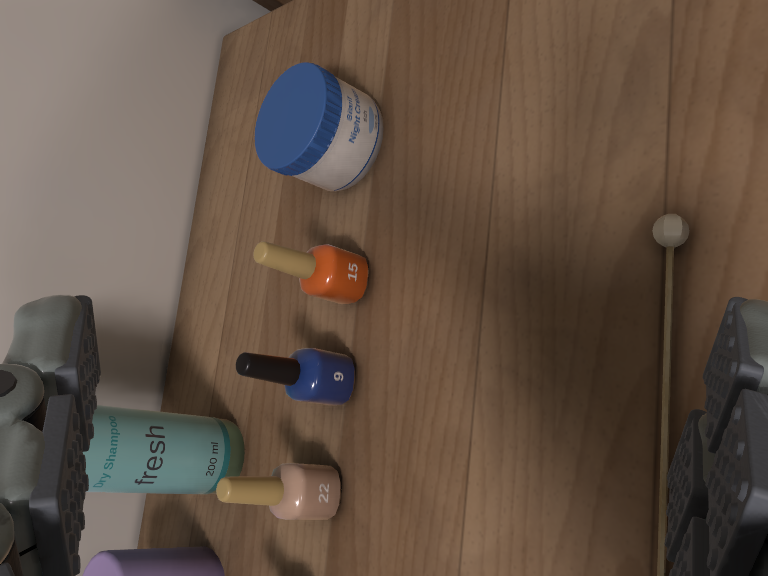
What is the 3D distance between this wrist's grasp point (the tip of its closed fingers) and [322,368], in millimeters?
248

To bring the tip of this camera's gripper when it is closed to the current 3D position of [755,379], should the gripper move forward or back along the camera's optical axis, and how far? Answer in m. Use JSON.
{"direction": "back", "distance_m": 0.032}

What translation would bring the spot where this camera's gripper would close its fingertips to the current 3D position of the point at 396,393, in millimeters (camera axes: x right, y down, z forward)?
(4, 41, 241)

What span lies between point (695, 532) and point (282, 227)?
1.312 ft

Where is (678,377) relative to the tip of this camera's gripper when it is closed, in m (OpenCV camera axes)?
(0.113, 0.020, 0.140)

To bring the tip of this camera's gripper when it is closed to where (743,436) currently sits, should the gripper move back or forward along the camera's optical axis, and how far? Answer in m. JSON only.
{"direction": "back", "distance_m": 0.045}

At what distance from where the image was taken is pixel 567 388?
0.317 m

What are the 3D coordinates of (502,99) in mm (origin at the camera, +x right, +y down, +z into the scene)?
(62, -98, 379)

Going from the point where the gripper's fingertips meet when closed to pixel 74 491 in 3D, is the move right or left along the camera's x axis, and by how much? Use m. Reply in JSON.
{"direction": "left", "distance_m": 0.047}

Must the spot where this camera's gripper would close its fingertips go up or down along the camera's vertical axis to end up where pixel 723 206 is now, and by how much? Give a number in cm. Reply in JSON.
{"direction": "up", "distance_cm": 4.7}

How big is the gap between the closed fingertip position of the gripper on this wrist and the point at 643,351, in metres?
0.184

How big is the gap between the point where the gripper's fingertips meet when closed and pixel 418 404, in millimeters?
234

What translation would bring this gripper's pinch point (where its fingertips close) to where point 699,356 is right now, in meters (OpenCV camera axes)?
(0.119, 0.011, 0.136)

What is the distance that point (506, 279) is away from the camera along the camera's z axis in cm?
35.2

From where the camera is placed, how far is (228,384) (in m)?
0.494

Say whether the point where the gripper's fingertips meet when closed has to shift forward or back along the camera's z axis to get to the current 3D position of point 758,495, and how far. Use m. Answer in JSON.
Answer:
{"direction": "back", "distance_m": 0.057}

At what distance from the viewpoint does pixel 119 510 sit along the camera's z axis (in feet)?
1.721

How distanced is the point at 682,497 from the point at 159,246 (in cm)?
48.7

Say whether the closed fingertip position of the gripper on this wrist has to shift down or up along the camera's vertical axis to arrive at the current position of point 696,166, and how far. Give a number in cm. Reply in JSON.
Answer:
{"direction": "up", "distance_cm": 6.5}

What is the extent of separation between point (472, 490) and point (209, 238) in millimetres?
305
